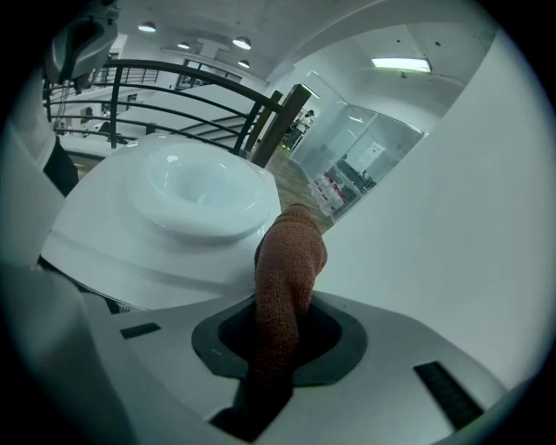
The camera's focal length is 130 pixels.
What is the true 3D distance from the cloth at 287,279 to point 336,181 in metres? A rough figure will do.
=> 3.05
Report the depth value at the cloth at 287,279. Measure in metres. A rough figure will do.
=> 0.08
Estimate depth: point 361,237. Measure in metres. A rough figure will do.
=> 0.23
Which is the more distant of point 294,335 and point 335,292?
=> point 335,292
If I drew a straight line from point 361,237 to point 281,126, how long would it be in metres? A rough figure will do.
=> 1.25
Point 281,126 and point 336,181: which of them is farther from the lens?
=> point 336,181
